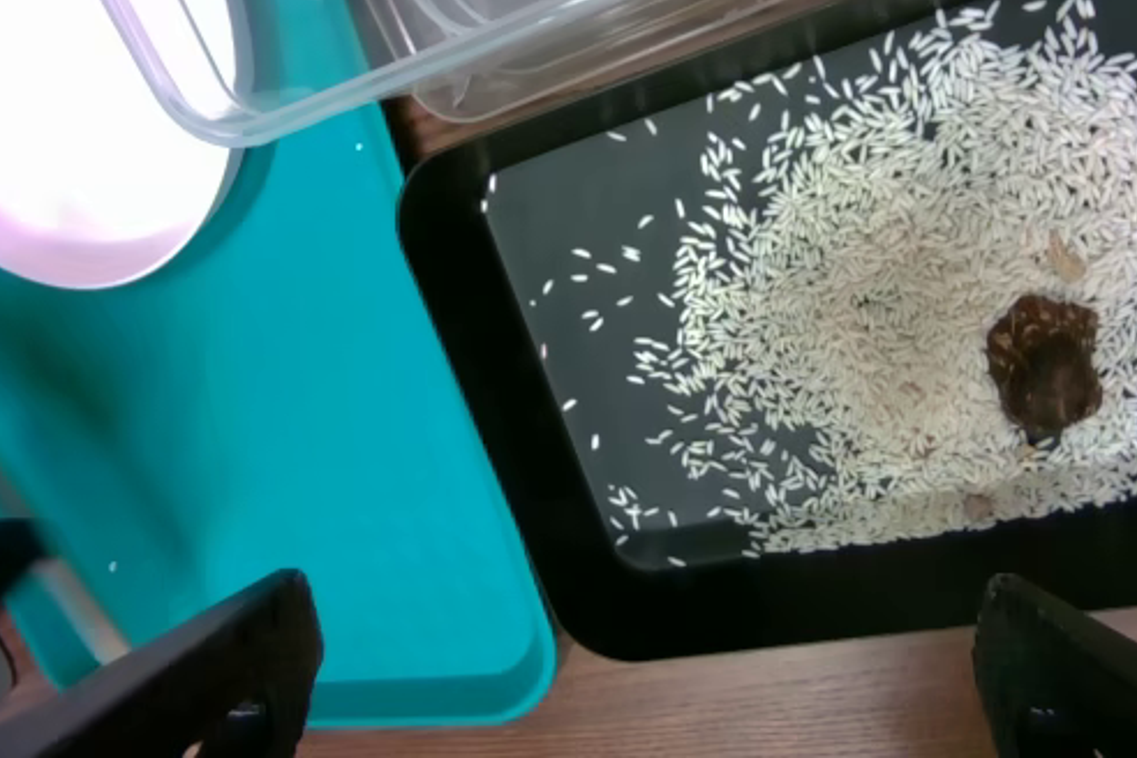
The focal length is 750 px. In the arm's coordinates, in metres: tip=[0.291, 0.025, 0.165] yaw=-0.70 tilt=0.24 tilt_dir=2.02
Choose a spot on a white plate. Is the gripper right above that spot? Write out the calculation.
White plate: at (65, 181)
Where the gripper would land: (756, 283)
Offset right in the picture: about -0.281 m
Offset up in the picture: about 0.025 m
Picture right, in the arm's axes = (cos(yaw), sin(yaw)) = (cos(-0.70), sin(-0.70)) = (0.765, -0.644)
Picture up, in the arm's axes = (-sin(yaw), cos(yaw)) = (0.644, 0.765)
Move = offset right * picture right + offset up * picture up = -0.281 * (0.765, -0.644) + 0.025 * (0.644, 0.765) = (-0.199, 0.200) m
Target = tip + move = (0.291, 0.025) + (-0.199, 0.200) = (0.092, 0.225) m
Length of the move = sqrt((-0.199)^2 + 0.200^2) = 0.282 m
Lined up (within 0.02 m)? 0.282 >= 0.02, so no
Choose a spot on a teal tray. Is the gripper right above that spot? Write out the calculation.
Teal tray: at (216, 410)
Where the gripper would land: (756, 283)
Offset right in the picture: about -0.233 m
Offset up in the picture: about -0.073 m
Picture right, in the arm's axes = (cos(yaw), sin(yaw)) = (cos(-0.70), sin(-0.70)) = (0.765, -0.644)
Picture up, in the arm's axes = (-sin(yaw), cos(yaw)) = (0.644, 0.765)
Move = offset right * picture right + offset up * picture up = -0.233 * (0.765, -0.644) + (-0.073) * (0.644, 0.765) = (-0.225, 0.094) m
Target = tip + move = (0.291, 0.025) + (-0.225, 0.094) = (0.066, 0.119) m
Length of the move = sqrt((-0.225)^2 + 0.094^2) = 0.244 m
Lined up (within 0.02 m)? 0.244 >= 0.02, so no
